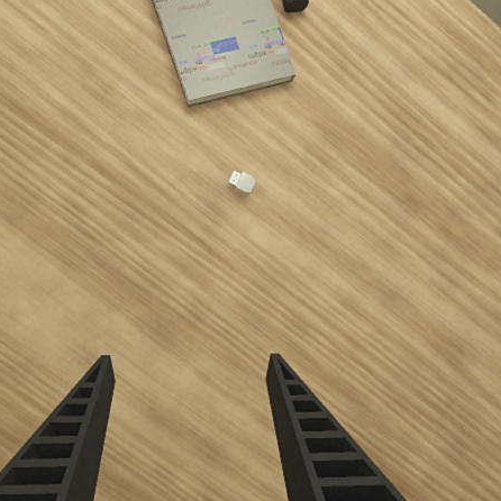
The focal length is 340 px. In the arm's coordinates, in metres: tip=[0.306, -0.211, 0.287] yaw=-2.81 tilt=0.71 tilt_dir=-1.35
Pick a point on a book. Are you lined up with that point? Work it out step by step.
Book: at (220, 37)
Spot straight below the gripper: (171, 337)
Error right in the picture ≈ 0.054 m
Error up in the picture ≈ 0.325 m
Picture right, in the arm's axes = (cos(yaw), sin(yaw)) = (cos(-2.81), sin(-2.81)) = (-0.946, -0.326)
Picture up, in the arm's axes = (-sin(yaw), cos(yaw)) = (0.326, -0.946)
Move = error right × picture right + error up × picture up = 0.054 × (-0.946, -0.326) + 0.325 × (0.326, -0.946) = (0.055, -0.325) m
Target = tip + move = (0.306, -0.211) + (0.055, -0.325) = (0.361, -0.536) m
Length of the move = √(0.055² + (-0.325)²) = 0.330 m
Lined up (within 0.02 m)? 0.330 ≥ 0.02, so no
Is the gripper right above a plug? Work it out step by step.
Plug: at (242, 182)
Spot straight below the gripper: (171, 337)
Error right in the picture ≈ 0.076 m
Error up in the picture ≈ 0.165 m
Picture right, in the arm's axes = (cos(yaw), sin(yaw)) = (cos(-2.81), sin(-2.81)) = (-0.946, -0.326)
Picture up, in the arm's axes = (-sin(yaw), cos(yaw)) = (0.326, -0.946)
Move = error right × picture right + error up × picture up = 0.076 × (-0.946, -0.326) + 0.165 × (0.326, -0.946) = (-0.018, -0.181) m
Target = tip + move = (0.306, -0.211) + (-0.018, -0.181) = (0.288, -0.392) m
Length of the move = √((-0.018)² + (-0.181)²) = 0.182 m
Lined up (within 0.02 m)? 0.182 ≥ 0.02, so no
